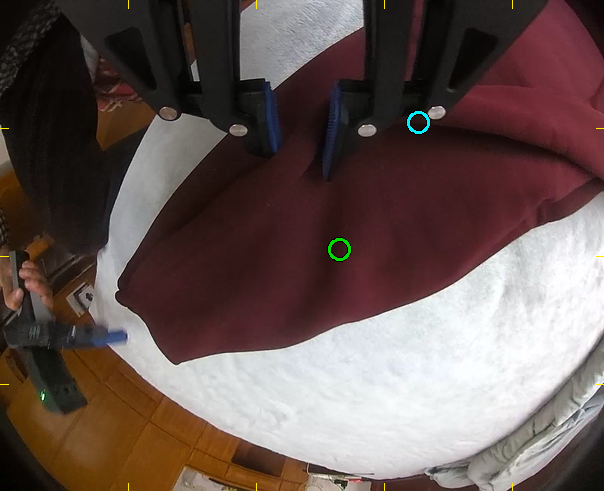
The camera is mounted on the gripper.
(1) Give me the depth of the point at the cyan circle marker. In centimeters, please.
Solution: It's roughly 9.7 cm from the lens.
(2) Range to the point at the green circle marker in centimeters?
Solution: Somewhere near 12.7 cm.
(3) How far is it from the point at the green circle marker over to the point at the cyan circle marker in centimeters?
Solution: Roughly 8.0 cm.
